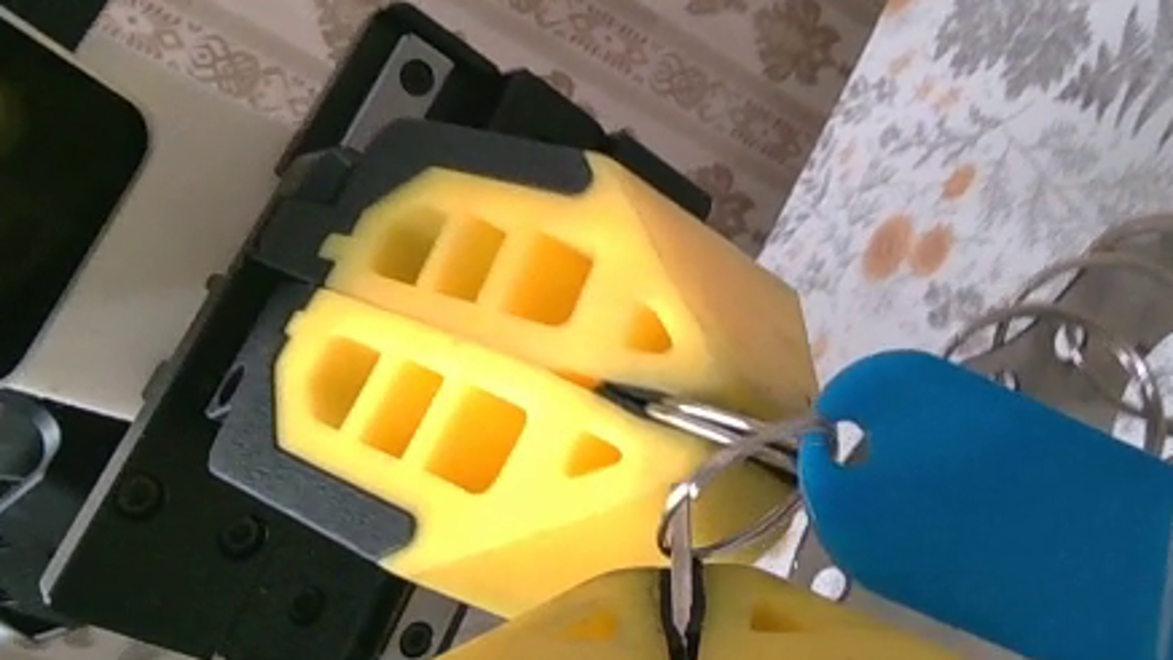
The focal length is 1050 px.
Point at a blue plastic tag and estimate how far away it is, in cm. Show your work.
Pixel: (999, 519)
Edges: (999, 644), (1094, 431)
Size in the image = √((1094 − 999)² + (644 − 431)²) = 233 px
Real size ≈ 2.5 cm
Distance = focal length × real size / size in the image = 1050 × 2.5 / 233 = 11.3 cm
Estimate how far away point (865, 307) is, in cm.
55.8
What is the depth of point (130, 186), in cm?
14.6
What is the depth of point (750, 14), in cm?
77.0
